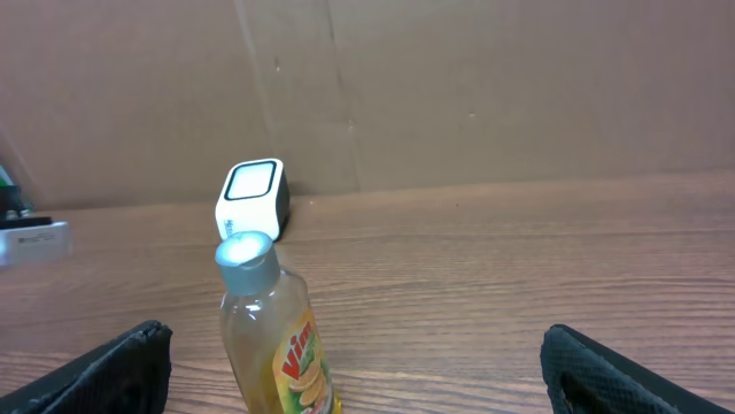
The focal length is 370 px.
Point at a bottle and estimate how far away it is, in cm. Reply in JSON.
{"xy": [271, 340], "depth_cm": 20.5}
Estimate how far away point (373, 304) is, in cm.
38.8
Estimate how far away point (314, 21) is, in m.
0.551
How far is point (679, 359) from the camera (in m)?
0.278
